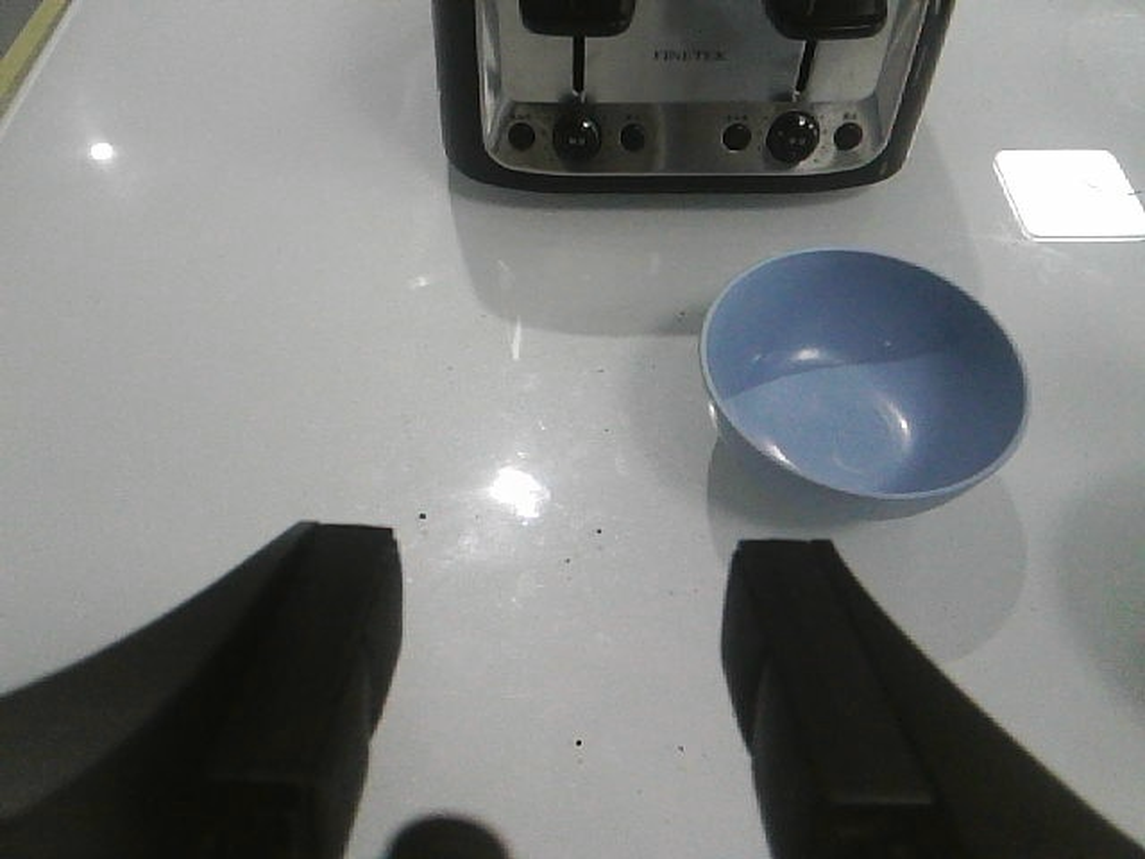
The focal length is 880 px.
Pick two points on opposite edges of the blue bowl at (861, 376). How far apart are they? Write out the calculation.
True size ≈ 13.2 cm
Opposite edges: (702, 338), (1025, 411)
Size in pixels = sqrt((1025 - 702)^2 + (411 - 338)^2) = 331 px
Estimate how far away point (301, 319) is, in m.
0.46
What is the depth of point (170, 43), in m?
0.61
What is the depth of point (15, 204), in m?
0.51
